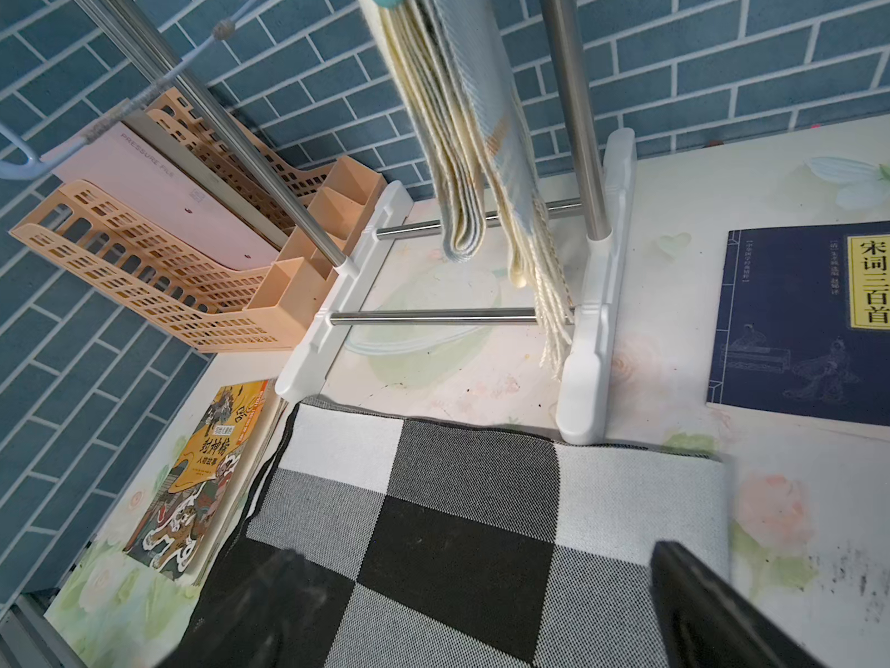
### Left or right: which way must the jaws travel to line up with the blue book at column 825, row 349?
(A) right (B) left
A

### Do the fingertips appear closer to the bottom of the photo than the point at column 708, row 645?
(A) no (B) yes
A

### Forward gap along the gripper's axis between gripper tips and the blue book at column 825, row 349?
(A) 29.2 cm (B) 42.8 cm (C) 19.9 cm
C

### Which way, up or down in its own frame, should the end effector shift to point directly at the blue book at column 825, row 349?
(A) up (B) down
B

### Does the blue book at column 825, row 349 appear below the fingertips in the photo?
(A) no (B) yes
A

